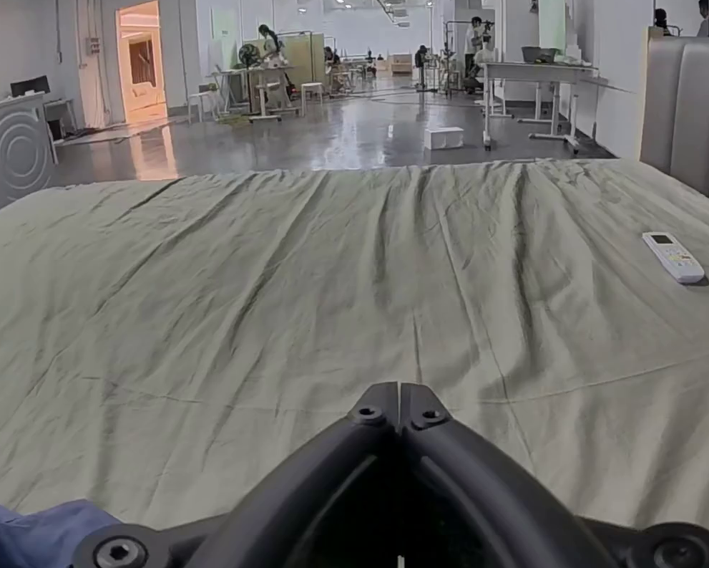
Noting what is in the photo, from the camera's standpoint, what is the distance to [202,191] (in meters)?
0.915

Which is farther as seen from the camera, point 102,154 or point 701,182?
point 102,154

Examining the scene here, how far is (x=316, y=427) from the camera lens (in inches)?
12.87

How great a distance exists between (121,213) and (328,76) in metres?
6.416

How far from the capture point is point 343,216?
0.709 meters

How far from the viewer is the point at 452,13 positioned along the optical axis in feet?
19.331

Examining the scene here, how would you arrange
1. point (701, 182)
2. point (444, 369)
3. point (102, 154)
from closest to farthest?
1. point (444, 369)
2. point (701, 182)
3. point (102, 154)

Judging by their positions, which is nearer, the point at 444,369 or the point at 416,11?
the point at 444,369

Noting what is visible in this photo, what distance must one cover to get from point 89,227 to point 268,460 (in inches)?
28.91

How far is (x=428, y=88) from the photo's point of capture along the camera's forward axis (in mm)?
6359

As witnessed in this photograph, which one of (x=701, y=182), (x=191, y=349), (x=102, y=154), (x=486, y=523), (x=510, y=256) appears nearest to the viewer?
(x=486, y=523)

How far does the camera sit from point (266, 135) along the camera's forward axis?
447.0cm

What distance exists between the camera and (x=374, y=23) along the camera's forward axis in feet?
20.436

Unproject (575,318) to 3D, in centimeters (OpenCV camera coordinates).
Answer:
(24.1, 4.5, 40.4)

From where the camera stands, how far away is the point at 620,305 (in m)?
0.407

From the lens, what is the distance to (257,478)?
28.5cm

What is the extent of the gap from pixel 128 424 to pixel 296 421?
0.157 m

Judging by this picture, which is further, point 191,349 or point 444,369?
point 191,349

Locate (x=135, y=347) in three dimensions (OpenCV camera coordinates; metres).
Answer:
(-0.247, 0.079, 0.421)

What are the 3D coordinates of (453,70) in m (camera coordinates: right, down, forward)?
(1.695, -3.690, 6.231)

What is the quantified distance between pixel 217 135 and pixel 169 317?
4910mm

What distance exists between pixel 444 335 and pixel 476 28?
23.906ft

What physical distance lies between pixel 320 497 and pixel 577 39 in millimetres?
4216
